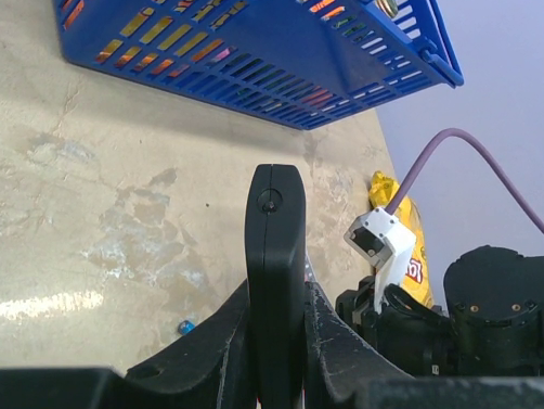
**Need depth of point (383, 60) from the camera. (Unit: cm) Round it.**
Its depth is about 40 cm.

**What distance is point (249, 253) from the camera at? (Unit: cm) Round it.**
Approximately 9 cm.

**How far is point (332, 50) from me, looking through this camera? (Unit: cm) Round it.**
I'd say 37 cm.

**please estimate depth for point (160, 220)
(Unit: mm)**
Close to 353 mm.

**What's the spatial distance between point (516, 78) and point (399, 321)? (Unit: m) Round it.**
Close to 0.60 m.

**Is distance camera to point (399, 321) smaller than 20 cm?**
No

